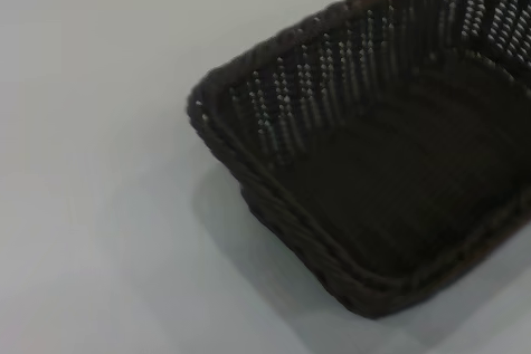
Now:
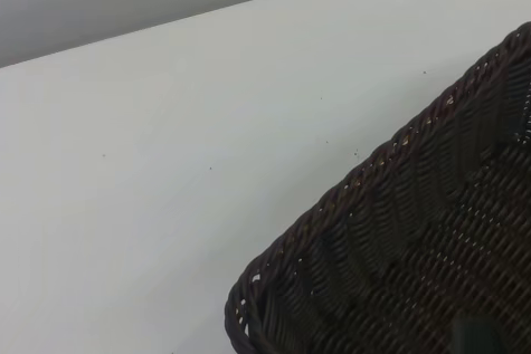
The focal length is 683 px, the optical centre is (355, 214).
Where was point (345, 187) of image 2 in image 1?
[299, 30]
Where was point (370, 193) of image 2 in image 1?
[322, 40]
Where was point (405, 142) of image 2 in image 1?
[357, 6]
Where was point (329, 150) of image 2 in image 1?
hidden
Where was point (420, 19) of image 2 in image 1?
out of view
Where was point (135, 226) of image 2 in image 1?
[118, 83]
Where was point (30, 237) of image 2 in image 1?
[24, 82]
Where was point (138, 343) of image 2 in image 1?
[108, 168]
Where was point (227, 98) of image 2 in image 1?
out of view
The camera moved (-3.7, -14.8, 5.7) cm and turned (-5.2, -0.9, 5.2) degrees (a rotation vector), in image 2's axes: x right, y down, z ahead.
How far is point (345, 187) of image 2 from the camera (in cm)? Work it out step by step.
Match in image 1: (299, 30)
Lens distortion: small
Corrected for the turn = (299, 30) rotated by (5.2, 0.9, -5.2) degrees = (289, -32)
Parallax in y = -32 − 187 = -219 px
Pixels from centre = -32 − 214 = -246 px
Depth = (focal length × move down − pixels from centre × move ahead) / parallax = (683 × (-14.8) − (-246) × 5.7) / (-219) = (-10108.4 − (-1402.2)) / (-219) = -8706.2 / (-219) = 39.8 cm
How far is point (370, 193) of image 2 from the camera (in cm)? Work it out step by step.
Match in image 1: (322, 40)
Lens distortion: small
Corrected for the turn = (322, 40) rotated by (5.2, 0.9, -5.2) degrees = (313, -24)
Parallax in y = -24 − 193 = -217 px
Pixels from centre = -24 − 214 = -238 px
Depth = (focal length × move down − pixels from centre × move ahead) / parallax = (683 × (-14.8) − (-238) × 5.7) / (-217) = (-10108.4 − (-1356.6)) / (-217) = -8751.8 / (-217) = 40.3 cm
